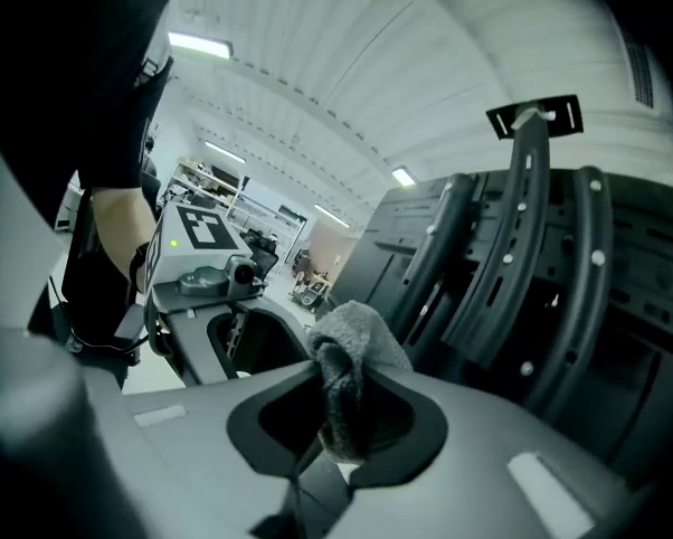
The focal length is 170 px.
<question>Depth reading at the spot at <362, 152>? [inches] No need to be exact. Number only.</question>
<answer>80</answer>
<question>What distance is the spot at <330, 211> from the camera at? [inches] No need to be exact. Number only.</question>
<answer>182</answer>
<question>What's the z-distance of the cloth at <348, 358> from the camera? [inches] No need to be exact. Number only.</question>
<answer>4</answer>
<question>Figure out whether the spot at <467, 168> or the spot at <214, 286> is nearer the camera.</question>
<answer>spot at <214, 286></answer>
